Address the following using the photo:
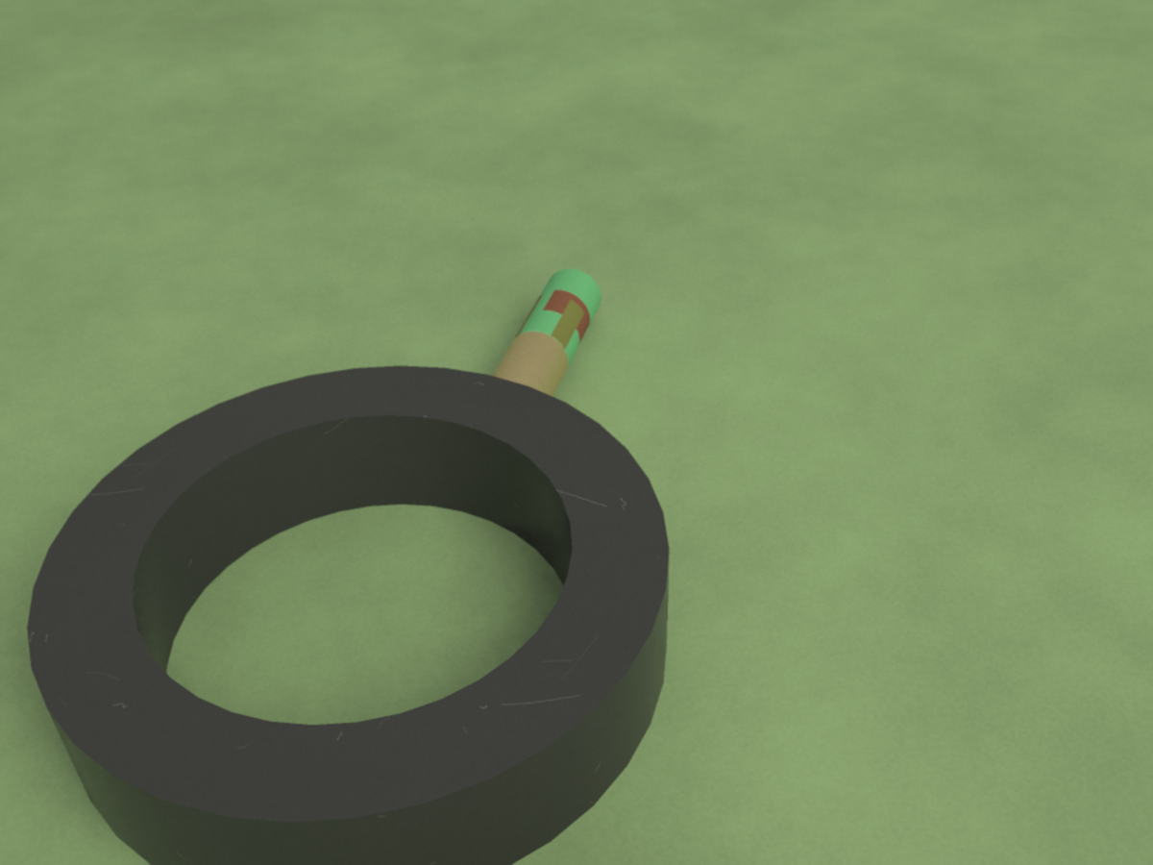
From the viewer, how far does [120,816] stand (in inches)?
7.52

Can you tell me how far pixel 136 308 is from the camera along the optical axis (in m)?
0.323

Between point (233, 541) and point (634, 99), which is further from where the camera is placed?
point (634, 99)

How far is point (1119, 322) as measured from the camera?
306mm

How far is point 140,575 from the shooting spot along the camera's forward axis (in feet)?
0.708

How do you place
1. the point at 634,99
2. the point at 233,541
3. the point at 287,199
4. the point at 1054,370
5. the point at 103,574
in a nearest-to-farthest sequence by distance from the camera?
the point at 103,574
the point at 233,541
the point at 1054,370
the point at 287,199
the point at 634,99

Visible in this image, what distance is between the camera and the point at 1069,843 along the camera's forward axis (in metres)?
0.194

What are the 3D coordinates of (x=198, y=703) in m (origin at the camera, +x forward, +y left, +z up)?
(0.190, 0.058, -0.042)

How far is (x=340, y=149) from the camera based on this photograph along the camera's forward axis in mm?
394

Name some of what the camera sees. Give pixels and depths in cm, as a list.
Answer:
- battery (551,332): 28.5 cm

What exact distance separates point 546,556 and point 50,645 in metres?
0.092

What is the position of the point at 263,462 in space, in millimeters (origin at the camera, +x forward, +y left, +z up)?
(243, 62, -6)

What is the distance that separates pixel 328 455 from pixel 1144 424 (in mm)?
179

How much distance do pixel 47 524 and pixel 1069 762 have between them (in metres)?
0.204

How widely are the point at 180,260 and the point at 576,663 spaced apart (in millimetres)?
202

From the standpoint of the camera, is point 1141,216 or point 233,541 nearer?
point 233,541

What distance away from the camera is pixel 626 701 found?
0.197 metres

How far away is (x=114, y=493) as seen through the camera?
9.03 inches
